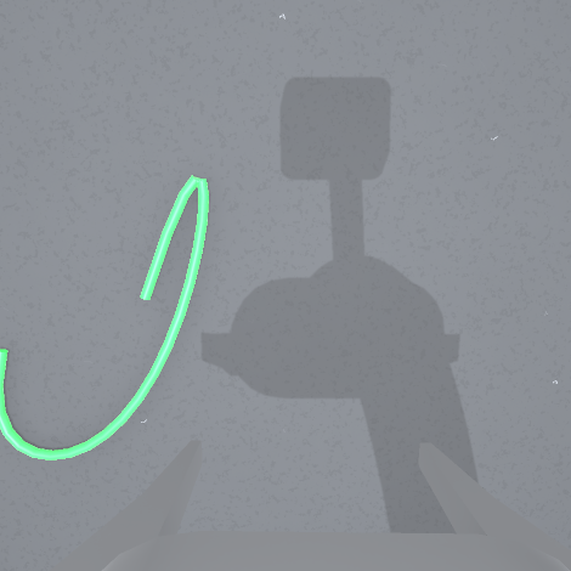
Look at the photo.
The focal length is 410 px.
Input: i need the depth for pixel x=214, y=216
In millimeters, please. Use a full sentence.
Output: Measured from the camera, pixel x=214, y=216 is 219 mm away.
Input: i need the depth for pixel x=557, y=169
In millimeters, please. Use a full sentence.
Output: Measured from the camera, pixel x=557, y=169 is 219 mm away.
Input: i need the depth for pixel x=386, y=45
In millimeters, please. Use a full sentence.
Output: Measured from the camera, pixel x=386, y=45 is 213 mm away.
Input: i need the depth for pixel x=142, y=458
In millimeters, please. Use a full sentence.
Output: Measured from the camera, pixel x=142, y=458 is 231 mm away.
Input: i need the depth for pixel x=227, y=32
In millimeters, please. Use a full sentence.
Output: Measured from the camera, pixel x=227, y=32 is 211 mm away.
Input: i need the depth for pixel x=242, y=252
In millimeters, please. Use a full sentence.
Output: Measured from the camera, pixel x=242, y=252 is 221 mm away.
